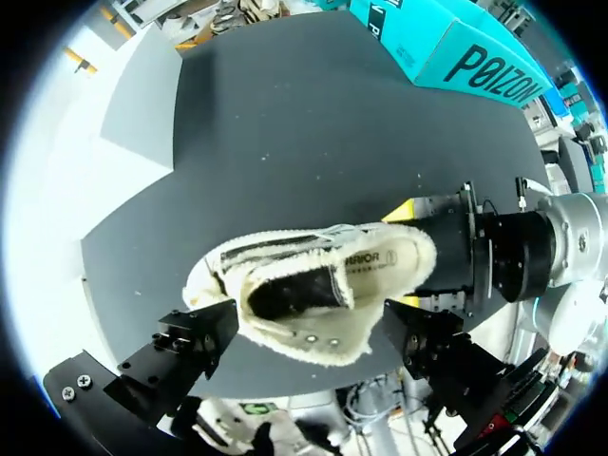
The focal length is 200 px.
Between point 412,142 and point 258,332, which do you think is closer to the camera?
point 258,332

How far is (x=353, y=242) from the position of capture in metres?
0.156

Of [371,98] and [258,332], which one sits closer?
[258,332]

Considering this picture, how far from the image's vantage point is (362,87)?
224 mm

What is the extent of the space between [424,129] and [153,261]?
0.434 meters

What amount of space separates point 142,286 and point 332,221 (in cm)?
30.9

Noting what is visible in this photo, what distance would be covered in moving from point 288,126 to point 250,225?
132mm

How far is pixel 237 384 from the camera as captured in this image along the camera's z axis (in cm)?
22.4

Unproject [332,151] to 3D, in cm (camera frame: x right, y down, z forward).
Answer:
(2.7, -9.7, 22.5)

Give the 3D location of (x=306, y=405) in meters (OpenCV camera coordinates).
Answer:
(-0.013, 0.799, 0.681)

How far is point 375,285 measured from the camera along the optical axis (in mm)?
202

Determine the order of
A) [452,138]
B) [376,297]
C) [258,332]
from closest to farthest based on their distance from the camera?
[258,332] → [376,297] → [452,138]

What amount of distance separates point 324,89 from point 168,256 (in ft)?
1.035

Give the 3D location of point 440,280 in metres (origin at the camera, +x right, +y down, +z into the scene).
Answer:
(0.171, 0.062, 0.217)

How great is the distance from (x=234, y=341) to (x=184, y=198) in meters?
0.202

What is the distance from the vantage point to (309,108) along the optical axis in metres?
0.227

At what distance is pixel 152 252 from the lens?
0.230 meters

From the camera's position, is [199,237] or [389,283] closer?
[389,283]

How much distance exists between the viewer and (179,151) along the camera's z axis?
0.230 metres

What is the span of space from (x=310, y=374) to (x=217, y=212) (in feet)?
0.798

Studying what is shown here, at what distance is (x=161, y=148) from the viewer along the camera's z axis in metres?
0.203

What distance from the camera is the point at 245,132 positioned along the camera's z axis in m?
0.228

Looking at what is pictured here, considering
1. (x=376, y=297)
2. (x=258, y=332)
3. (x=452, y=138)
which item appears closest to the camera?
(x=258, y=332)
